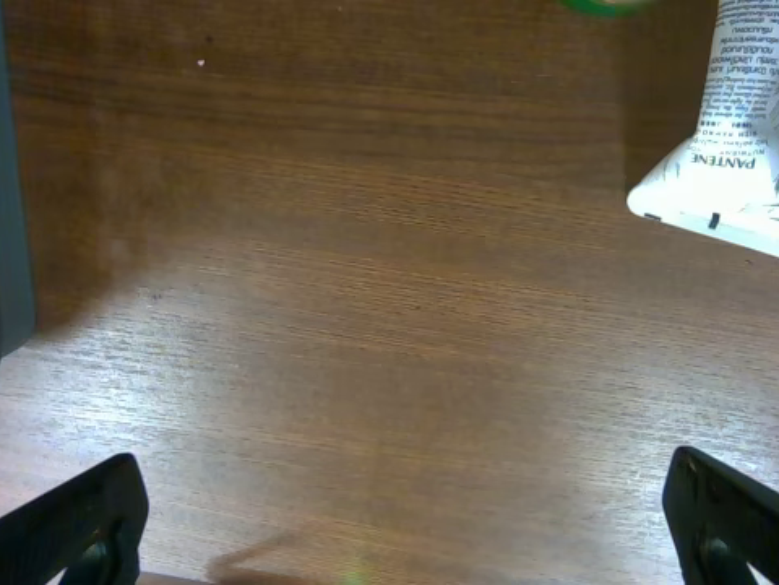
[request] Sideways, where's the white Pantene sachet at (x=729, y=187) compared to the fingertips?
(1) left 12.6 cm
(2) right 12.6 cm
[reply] 2
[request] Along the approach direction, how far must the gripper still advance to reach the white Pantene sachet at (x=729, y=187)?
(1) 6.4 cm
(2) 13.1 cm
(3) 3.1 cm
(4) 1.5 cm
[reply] 2
